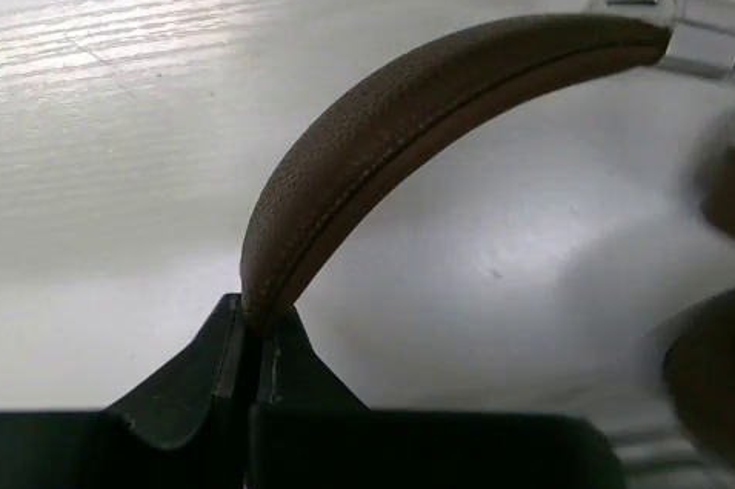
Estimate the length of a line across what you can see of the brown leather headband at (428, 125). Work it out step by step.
True span ≈ 8.2 cm
Opposite edges: (241, 254), (593, 13)
Apparent span = √((593 - 241)² + (254 - 13)²) = 427 px
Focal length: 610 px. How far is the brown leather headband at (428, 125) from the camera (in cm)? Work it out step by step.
Distance = focal length · true span / apparent span = 610 · 8.2 / 427 = 11.7 cm
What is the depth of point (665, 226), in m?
0.195
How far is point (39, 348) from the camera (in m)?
0.207
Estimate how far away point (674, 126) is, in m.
0.185
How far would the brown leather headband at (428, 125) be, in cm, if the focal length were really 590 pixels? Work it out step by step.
Distance = focal length · true span / apparent span = 590 · 8.2 / 427 = 11.3 cm
